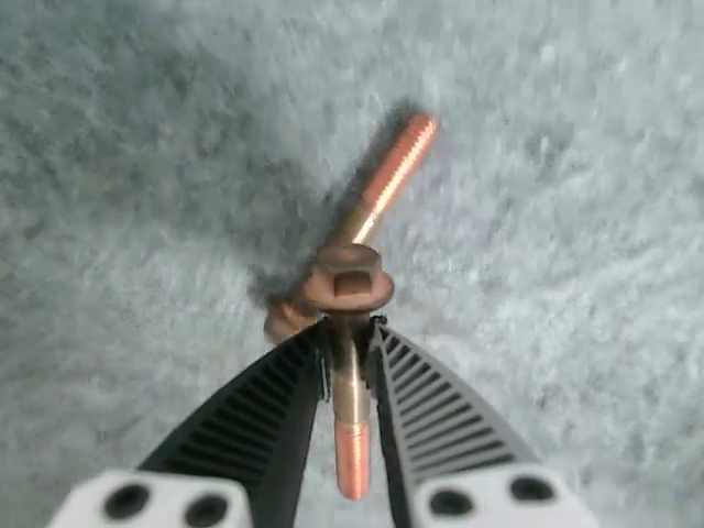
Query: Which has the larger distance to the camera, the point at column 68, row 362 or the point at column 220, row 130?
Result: The point at column 68, row 362
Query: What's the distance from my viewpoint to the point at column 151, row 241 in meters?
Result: About 0.143 m
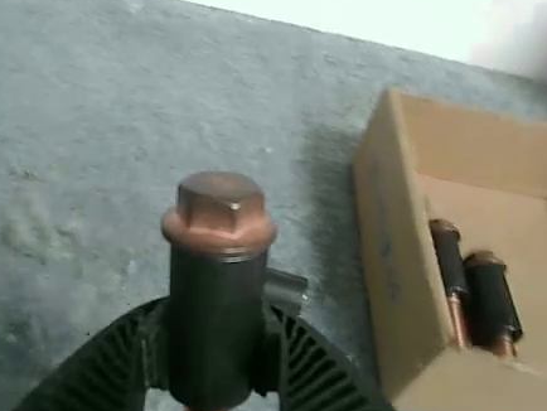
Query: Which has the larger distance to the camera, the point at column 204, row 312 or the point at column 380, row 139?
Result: The point at column 380, row 139
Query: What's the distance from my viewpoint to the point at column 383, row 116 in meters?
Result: About 0.287 m
